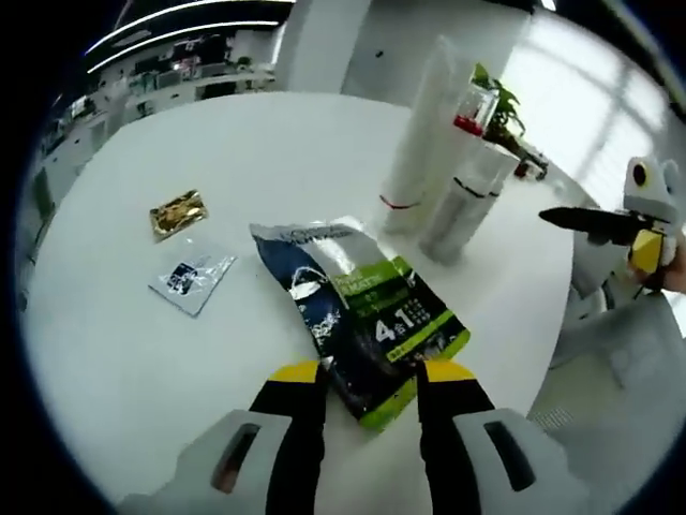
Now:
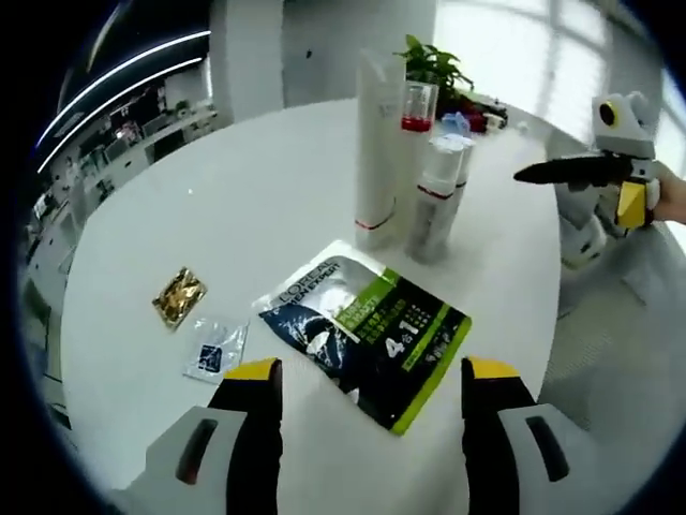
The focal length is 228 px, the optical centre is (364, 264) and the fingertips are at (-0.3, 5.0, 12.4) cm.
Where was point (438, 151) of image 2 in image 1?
[485, 150]
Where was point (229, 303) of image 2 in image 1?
[225, 231]
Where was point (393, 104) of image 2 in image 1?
[453, 98]
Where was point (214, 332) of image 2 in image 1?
[198, 254]
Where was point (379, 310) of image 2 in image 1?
[379, 290]
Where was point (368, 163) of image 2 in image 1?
[413, 142]
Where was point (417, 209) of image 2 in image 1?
[446, 202]
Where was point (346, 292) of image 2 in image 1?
[350, 259]
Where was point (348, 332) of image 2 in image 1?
[341, 294]
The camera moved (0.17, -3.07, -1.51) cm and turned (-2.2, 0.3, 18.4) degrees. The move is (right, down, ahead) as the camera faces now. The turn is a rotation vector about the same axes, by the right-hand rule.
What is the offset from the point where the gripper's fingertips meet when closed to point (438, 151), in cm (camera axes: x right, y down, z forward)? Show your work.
In image 1: (485, 150)
Lens distortion: too large to triangulate
Estimated depth ~ 14.8 cm
Right of the camera ~ 5.5 cm
Down from the camera ~ -8.4 cm
From the fingertips = (right, down, depth) - fingertips = (5.5, -8.4, 14.8) - (-0.3, 5.0, 12.4) = (5.8, -13.4, 2.4) cm
Between the fingers? no
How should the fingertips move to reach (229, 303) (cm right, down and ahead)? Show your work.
In image 1: (225, 231)
Lens distortion: too large to triangulate
Estimated depth ~ 18.7 cm
Right of the camera ~ -12.9 cm
Down from the camera ~ 3.7 cm
From the fingertips = (right, down, depth) - fingertips = (-12.9, 3.7, 18.7) - (-0.3, 5.0, 12.4) = (-12.6, -1.3, 6.3) cm
Between the fingers? no
